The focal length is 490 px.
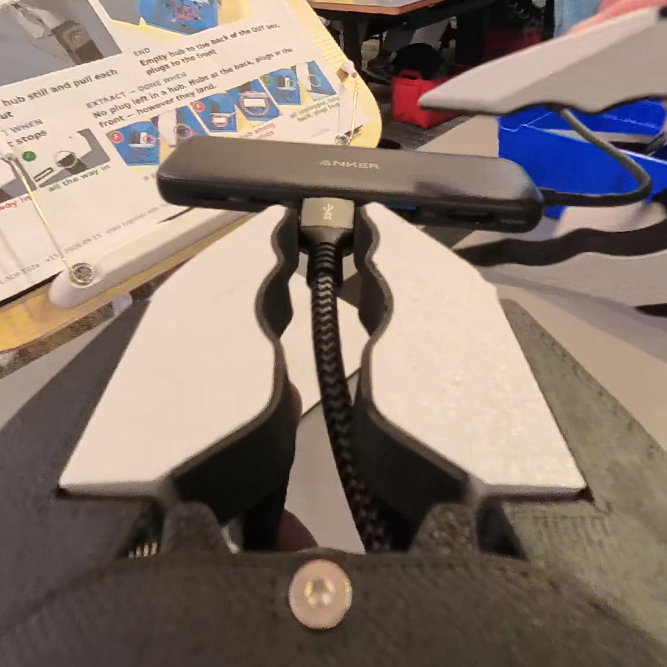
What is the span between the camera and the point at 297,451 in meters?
0.369

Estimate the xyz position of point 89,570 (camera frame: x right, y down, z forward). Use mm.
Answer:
(-27, 25, 59)

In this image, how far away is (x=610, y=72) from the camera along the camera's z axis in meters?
0.122

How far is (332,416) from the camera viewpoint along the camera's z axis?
0.345 feet

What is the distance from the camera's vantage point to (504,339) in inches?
3.39

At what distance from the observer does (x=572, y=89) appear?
12.6 centimetres

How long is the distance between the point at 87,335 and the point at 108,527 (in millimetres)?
460

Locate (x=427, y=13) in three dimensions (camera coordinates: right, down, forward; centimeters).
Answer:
(46.0, -156.3, 216.3)

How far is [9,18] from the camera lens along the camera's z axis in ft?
0.833

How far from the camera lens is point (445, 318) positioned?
0.294ft

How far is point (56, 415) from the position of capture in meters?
0.073

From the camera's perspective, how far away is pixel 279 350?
0.084 m

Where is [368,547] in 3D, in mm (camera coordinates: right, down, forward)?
(6, 35, 94)
